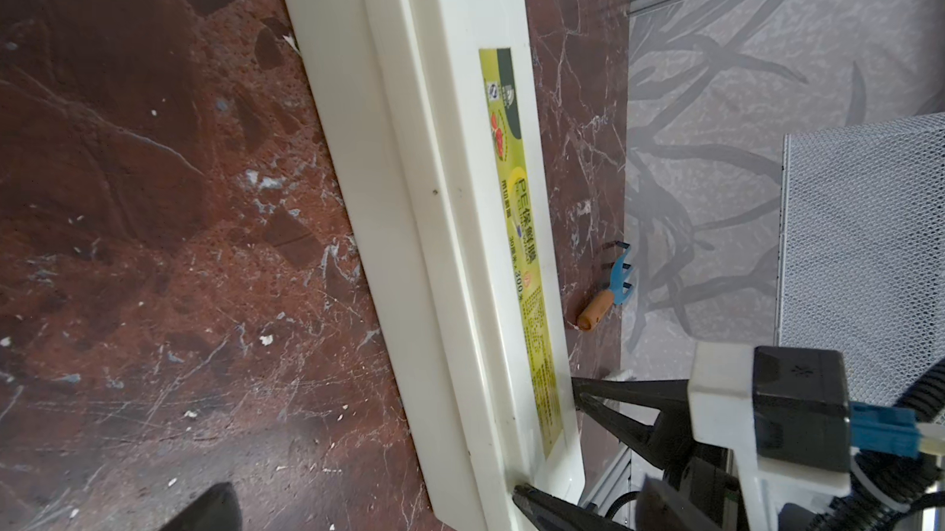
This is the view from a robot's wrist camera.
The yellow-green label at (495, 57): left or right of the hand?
right

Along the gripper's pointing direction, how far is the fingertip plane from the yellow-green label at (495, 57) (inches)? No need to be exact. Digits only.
5

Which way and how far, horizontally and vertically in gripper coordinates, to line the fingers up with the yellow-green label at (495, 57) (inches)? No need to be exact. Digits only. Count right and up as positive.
1, 4

